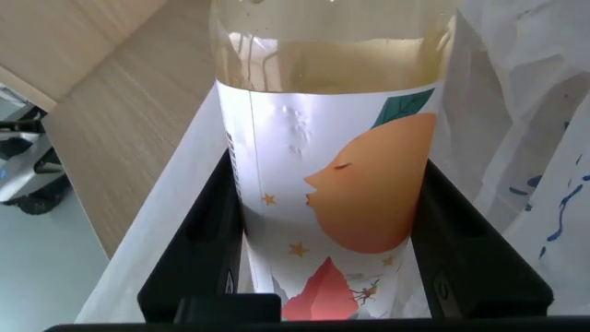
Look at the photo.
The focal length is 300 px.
Determine whether point column 48, row 65 is positioned at a distance of less than 30 centimeters from the camera. Return a boolean. Answer: false
What's the depth to point column 42, row 259? (in centimetres) Answer: 137.6 centimeters
Is point column 32, row 248 or point column 195, row 262 the nearer one? Answer: point column 195, row 262
How far are point column 195, row 262 and point column 32, row 248 from each other? (in centimetres) Answer: 186.8 centimeters
Compute the depth of point column 46, row 306 in camera coordinates. (in centimetres) Answer: 123.6 centimeters
How far back from the lens is point column 516, row 77? (in centimetres) Answer: 19.3 centimeters
